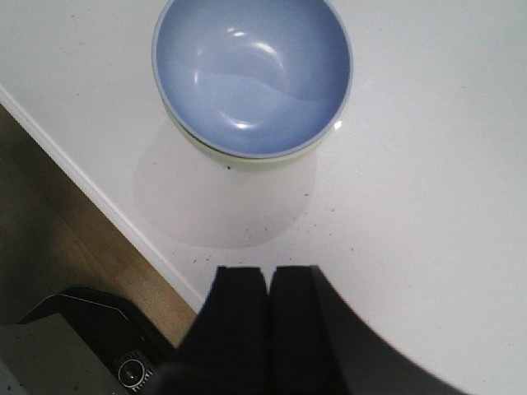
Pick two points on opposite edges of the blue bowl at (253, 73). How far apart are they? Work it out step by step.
True span ≈ 13.1 cm
Edge pixels: (156, 79), (350, 79)
Span in pixels = 350 - 156 = 194 px
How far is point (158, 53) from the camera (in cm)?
26.3
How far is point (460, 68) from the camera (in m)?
0.372
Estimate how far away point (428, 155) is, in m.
0.336
